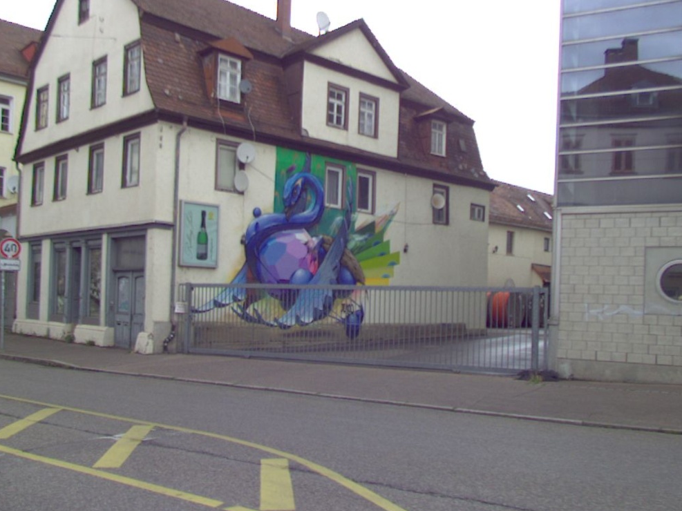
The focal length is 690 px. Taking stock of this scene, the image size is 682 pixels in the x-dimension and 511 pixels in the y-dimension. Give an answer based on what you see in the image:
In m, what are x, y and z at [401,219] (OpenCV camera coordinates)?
(2.29, -1.30, 26.48)

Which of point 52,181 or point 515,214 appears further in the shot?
point 515,214

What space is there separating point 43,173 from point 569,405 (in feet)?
67.7

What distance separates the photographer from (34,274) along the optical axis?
987 inches

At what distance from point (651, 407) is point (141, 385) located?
9773 millimetres

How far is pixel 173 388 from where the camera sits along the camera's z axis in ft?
45.8

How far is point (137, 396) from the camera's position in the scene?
38.9 ft

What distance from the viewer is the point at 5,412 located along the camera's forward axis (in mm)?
9504

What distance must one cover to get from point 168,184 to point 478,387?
34.5 feet

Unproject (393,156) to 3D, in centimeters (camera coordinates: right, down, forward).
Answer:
(192, -360, 2621)

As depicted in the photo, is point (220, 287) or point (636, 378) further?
point (220, 287)

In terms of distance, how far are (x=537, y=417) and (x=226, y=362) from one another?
10307 mm

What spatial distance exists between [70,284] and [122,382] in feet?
30.9

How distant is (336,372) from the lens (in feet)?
54.3

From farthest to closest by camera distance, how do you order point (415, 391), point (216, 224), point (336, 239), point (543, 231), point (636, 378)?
point (543, 231) > point (336, 239) > point (216, 224) > point (636, 378) > point (415, 391)

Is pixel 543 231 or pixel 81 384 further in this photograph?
pixel 543 231

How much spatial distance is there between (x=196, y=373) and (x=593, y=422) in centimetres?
941

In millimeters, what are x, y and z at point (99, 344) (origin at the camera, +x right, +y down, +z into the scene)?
(-7499, 2682, 20883)

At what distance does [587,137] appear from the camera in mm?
17950

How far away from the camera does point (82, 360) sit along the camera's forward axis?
18.5 metres

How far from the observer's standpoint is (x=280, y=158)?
22.6 metres

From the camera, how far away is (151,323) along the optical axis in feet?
62.8

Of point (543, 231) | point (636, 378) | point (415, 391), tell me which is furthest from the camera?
point (543, 231)
